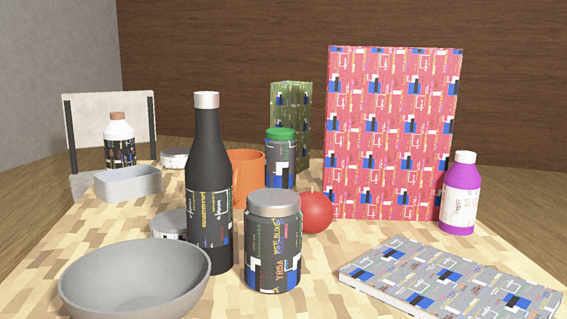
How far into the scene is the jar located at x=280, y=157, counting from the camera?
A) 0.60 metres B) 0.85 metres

B) 0.85 metres

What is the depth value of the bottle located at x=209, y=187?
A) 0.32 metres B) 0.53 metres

B) 0.53 metres

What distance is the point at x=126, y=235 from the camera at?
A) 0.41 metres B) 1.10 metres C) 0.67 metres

C) 0.67 metres

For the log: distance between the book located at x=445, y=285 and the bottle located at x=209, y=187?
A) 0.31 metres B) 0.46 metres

A) 0.31 metres

